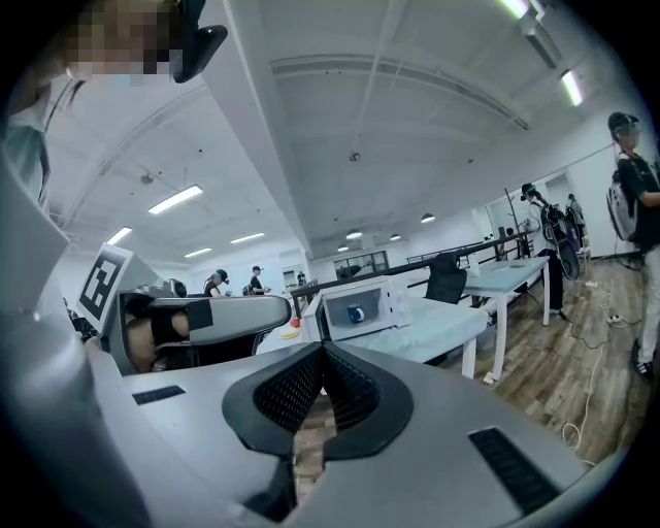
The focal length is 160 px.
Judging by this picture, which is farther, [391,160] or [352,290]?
[391,160]

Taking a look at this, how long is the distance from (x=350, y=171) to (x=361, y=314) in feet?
12.096

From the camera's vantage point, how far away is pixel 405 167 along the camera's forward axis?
11.536 feet

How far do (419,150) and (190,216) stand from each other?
20.322ft

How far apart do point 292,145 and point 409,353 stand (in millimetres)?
3253

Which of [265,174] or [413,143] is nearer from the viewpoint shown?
[265,174]

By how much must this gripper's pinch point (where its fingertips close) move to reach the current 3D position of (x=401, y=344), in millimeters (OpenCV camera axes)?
(301, 266, 444)

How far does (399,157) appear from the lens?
309.8 cm

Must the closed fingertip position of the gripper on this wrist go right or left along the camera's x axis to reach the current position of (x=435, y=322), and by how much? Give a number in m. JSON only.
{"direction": "right", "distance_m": 0.533}

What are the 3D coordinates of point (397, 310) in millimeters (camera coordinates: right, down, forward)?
(336, 222, 704)

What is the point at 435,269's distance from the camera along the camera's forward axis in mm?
1149

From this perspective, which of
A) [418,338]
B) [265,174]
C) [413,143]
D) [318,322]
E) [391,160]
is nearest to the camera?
[318,322]

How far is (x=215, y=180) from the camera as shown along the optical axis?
2.710 m

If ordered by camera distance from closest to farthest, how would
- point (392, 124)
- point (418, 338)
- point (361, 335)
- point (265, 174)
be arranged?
point (418, 338)
point (361, 335)
point (265, 174)
point (392, 124)

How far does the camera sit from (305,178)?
3.434m

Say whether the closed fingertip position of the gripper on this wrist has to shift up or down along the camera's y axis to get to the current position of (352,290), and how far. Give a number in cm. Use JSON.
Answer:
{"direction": "down", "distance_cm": 6.7}

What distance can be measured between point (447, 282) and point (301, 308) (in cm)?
132.3

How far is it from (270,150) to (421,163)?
4.114 m

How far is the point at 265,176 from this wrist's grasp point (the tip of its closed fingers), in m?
1.697

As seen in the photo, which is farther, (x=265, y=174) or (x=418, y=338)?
(x=265, y=174)

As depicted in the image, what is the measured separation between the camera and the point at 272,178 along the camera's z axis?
1450 millimetres

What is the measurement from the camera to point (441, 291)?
0.987 metres

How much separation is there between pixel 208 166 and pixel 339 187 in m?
3.135

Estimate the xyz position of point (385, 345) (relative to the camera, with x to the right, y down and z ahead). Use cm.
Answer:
(23.4, 33.0, 57.6)

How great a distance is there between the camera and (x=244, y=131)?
2.652ft

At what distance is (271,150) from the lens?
1.070 metres

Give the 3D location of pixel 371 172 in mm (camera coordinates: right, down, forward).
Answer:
(1122, -2360, 3588)
